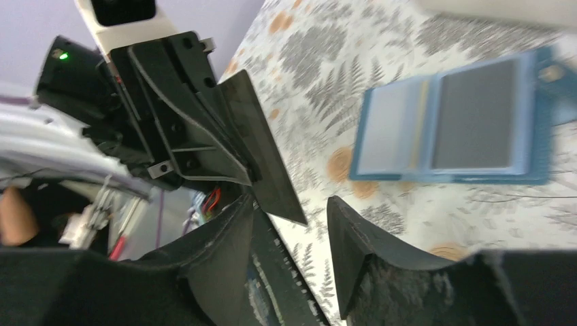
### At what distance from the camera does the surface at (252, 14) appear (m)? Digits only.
0.668

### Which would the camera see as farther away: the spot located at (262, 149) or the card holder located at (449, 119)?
card holder

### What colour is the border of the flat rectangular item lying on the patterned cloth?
Its border is blue.

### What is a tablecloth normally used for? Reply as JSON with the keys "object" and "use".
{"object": "tablecloth", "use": "covering and protecting a table"}

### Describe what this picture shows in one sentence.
A wrist camera looks past dark gripper fingers at a table with a leaf- and flower-patterned cloth, a flat blue-edged rectangular item on it, and black robotic hardware on the left.

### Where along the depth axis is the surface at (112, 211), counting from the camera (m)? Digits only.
1.085

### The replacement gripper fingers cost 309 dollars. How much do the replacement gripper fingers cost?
309 dollars

